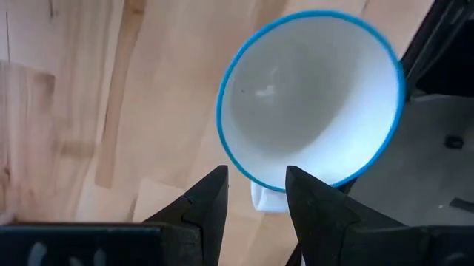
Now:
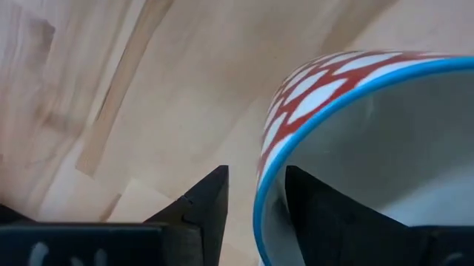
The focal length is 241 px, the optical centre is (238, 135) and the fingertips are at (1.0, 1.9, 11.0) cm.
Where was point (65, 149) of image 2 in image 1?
[83, 170]
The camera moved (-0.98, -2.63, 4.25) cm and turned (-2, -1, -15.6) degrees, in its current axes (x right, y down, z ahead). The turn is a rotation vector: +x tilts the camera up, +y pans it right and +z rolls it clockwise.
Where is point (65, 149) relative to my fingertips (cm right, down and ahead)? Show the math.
In image 1: (83, 170)
Lens distortion: small
Without the rotation = (83, 170) rotated by (2, 1, 15.6) degrees = (87, 119)
Parallax in y = 119 - 149 = -30 px
Pixels from centre = 119 - 135 = -16 px
Depth = (focal length * move down - pixels from centre * move ahead) / parallax = (241 * (-2.63) - (-16) * 4.25) / (-30) = (-633.83 - (-68)) / (-30) = -565.83 / (-30) = 18.9 cm
Right of the camera: about -13.8 cm
Down from the camera: about 1.2 cm
From the fingertips = (right, down, depth) - fingertips = (-13.8, 1.2, 18.9) - (1.0, 1.9, 11.0) = (-14.8, -0.7, 7.9) cm
If I closed now, would that point be between the fingertips? no
